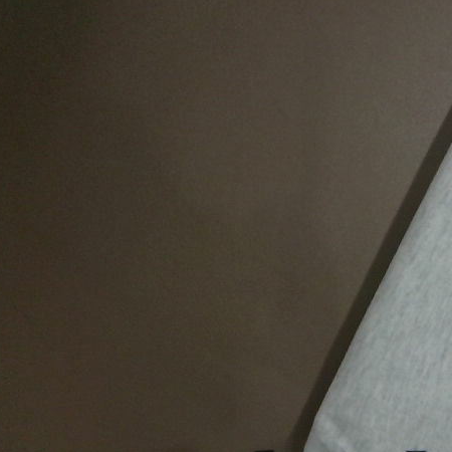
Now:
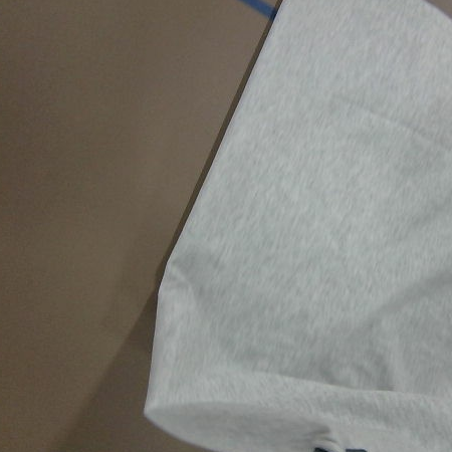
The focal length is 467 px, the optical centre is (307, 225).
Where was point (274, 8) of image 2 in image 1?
out of view
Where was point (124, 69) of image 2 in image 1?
out of view
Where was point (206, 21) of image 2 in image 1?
out of view
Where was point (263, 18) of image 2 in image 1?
out of view
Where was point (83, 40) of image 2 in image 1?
out of view
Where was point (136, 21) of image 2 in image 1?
out of view
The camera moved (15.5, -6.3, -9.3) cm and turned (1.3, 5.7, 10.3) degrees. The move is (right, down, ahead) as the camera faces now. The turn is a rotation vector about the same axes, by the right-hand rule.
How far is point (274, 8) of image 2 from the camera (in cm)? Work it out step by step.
Match in image 1: out of view, so can't triangulate
Depth by eye ≈ 36.0 cm
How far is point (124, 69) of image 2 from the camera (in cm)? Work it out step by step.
Match in image 1: out of view, so can't triangulate
Depth by eye ≈ 31.5 cm
